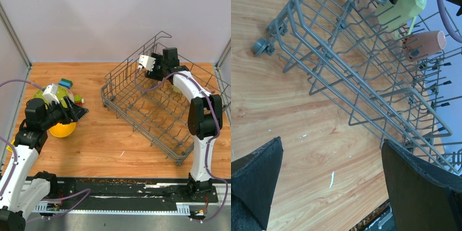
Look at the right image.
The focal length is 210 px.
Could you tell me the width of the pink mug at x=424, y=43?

7.2 centimeters

